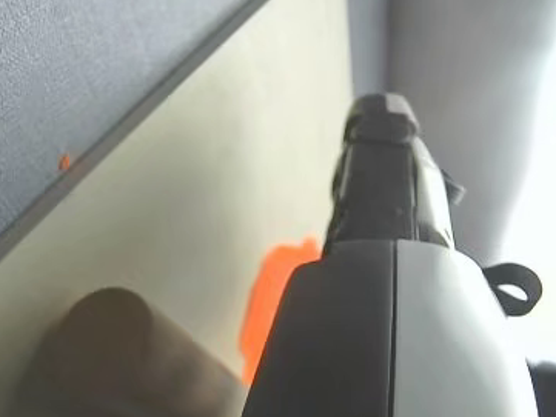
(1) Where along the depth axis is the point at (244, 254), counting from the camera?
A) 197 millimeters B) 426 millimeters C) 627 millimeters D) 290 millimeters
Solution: A) 197 millimeters
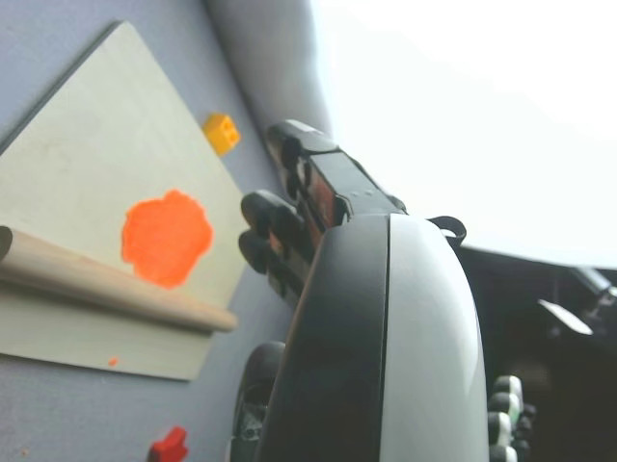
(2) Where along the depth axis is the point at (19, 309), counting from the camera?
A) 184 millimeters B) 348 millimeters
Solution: A) 184 millimeters
